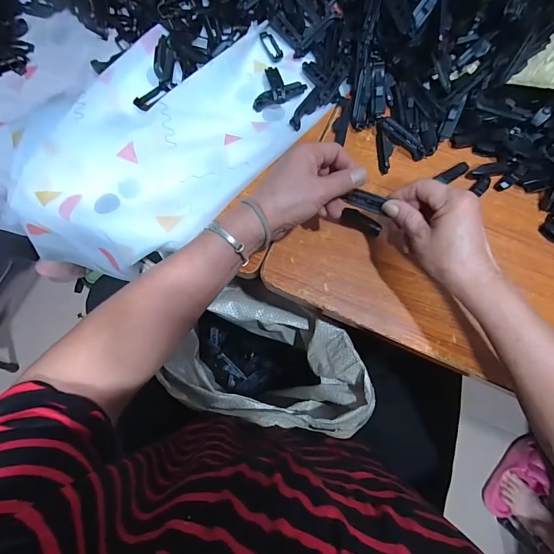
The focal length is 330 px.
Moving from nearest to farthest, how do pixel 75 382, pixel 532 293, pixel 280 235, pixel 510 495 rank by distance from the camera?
pixel 75 382 → pixel 280 235 → pixel 532 293 → pixel 510 495

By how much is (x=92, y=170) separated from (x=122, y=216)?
7.1 centimetres

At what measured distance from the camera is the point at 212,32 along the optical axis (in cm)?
47.3

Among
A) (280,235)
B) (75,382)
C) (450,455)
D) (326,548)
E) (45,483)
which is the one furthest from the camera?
(450,455)

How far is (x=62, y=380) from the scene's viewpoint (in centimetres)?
24.5

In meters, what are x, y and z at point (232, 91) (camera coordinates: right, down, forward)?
(-0.063, -0.261, 0.464)

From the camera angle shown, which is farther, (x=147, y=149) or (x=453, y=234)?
(x=147, y=149)

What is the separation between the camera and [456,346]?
382 mm

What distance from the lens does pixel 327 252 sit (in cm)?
41.1

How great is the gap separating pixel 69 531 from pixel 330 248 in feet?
1.121

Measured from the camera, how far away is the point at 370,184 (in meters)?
0.431

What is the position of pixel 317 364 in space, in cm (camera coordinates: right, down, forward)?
(5.9, 12.6, 47.7)

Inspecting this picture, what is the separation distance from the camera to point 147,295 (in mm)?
274

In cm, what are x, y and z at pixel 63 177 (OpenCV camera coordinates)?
(-27.0, -12.6, 41.7)

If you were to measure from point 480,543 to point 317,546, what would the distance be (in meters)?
0.939

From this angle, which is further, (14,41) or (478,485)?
(478,485)

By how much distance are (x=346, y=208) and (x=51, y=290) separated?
99.3 cm

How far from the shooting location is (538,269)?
0.401 metres

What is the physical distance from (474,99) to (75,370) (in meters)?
0.525

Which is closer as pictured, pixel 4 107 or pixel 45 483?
pixel 45 483

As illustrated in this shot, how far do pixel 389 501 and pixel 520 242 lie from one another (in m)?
0.342

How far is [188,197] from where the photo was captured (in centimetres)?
41.6

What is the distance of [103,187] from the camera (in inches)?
16.52
